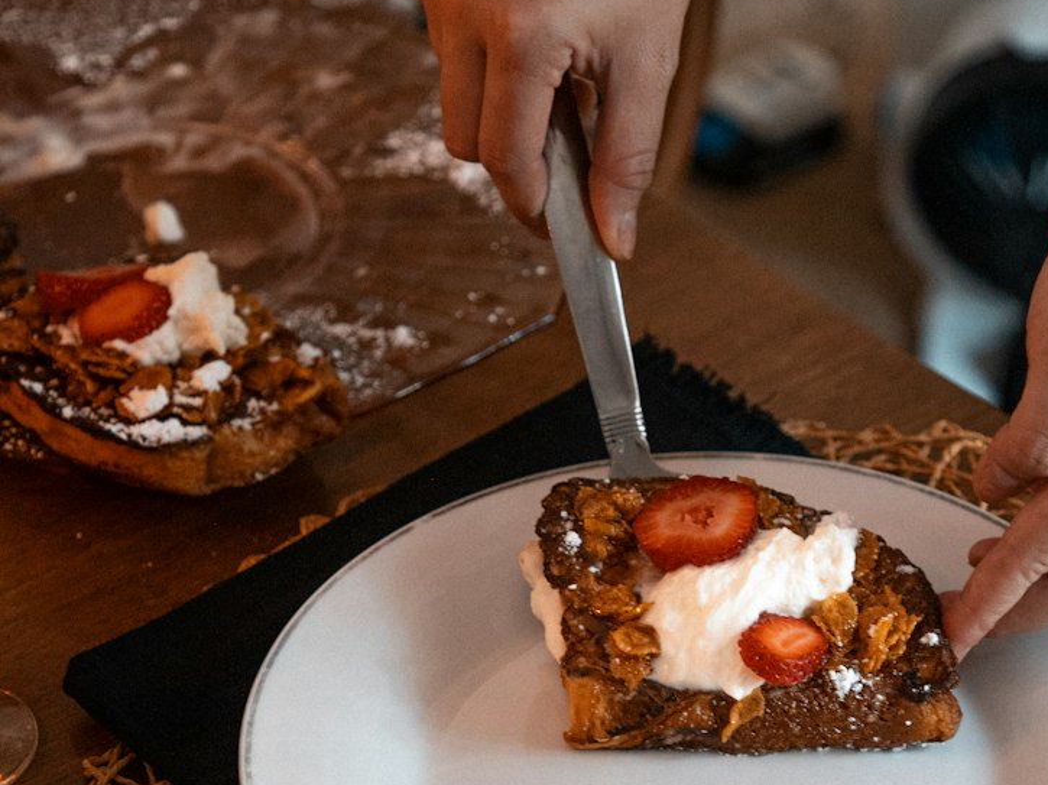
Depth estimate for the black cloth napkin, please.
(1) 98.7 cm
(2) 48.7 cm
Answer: (1) 98.7 cm
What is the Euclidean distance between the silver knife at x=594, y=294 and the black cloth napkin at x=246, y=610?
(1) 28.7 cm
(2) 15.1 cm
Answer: (2) 15.1 cm
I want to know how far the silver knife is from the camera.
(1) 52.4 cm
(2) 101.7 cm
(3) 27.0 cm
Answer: (2) 101.7 cm
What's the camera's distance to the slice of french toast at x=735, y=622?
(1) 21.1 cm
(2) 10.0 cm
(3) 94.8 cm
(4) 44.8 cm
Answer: (3) 94.8 cm
